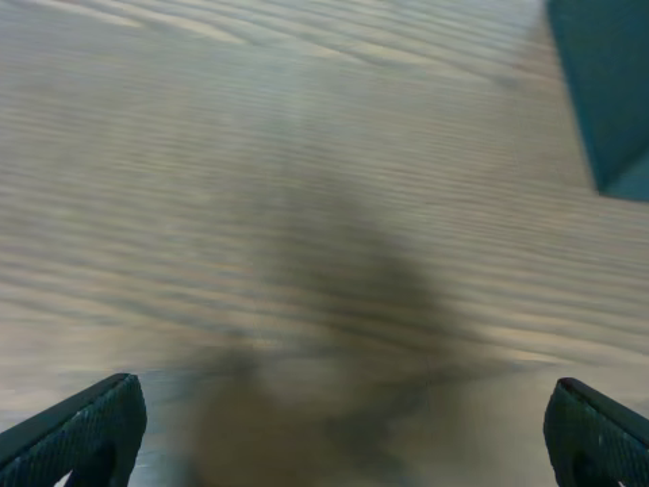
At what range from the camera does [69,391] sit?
0.17 metres

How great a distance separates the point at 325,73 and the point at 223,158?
0.09 metres

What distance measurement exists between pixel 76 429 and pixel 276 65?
0.764 feet

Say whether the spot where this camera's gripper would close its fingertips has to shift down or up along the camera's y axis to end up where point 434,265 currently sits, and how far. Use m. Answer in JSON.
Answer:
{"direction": "up", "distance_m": 0.023}

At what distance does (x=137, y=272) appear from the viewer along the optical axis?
0.19 metres

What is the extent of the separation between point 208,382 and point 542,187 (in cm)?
20.3

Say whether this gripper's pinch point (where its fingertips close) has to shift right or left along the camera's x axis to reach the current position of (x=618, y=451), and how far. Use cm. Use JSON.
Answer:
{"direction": "right", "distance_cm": 4.5}

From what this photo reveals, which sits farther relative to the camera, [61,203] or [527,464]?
[61,203]

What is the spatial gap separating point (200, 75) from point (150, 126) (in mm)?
46

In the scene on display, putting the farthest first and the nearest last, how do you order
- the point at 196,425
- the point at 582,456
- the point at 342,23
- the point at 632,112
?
the point at 342,23, the point at 632,112, the point at 196,425, the point at 582,456

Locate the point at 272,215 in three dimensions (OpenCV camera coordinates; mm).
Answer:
(-25, -13, 212)

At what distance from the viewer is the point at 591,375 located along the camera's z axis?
7.59 inches

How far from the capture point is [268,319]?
0.614 feet

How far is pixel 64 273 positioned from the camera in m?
0.19

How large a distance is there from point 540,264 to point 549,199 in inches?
1.76

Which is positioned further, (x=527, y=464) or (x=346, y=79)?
(x=346, y=79)

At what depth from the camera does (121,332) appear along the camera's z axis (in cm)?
17.7

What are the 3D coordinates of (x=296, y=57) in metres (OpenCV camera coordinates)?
(-0.017, -0.114, 0.269)

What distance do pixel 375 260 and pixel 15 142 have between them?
0.592 ft

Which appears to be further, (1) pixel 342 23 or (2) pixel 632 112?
(1) pixel 342 23

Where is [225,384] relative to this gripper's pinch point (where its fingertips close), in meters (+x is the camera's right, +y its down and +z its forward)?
(-0.042, 0.021, 0.077)

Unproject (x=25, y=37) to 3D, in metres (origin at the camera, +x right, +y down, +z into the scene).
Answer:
(-0.166, -0.114, 0.248)

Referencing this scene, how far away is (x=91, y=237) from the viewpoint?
19.5 centimetres

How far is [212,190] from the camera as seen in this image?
0.21 m

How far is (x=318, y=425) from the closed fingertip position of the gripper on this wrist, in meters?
0.08

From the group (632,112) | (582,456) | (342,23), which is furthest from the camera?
(342,23)

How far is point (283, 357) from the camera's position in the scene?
0.592ft
